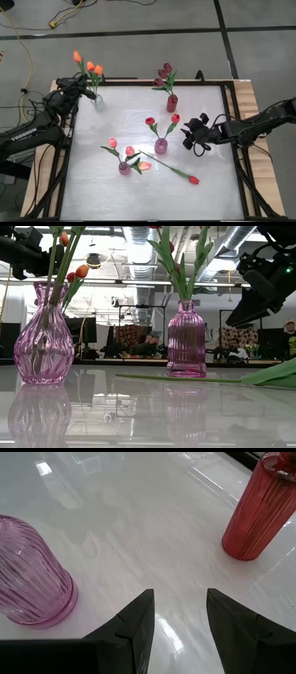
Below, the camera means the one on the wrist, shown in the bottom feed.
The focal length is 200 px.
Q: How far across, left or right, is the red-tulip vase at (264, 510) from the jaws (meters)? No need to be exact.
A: 0.09 m right
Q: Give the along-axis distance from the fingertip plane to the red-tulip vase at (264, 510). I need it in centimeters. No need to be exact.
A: 10 cm
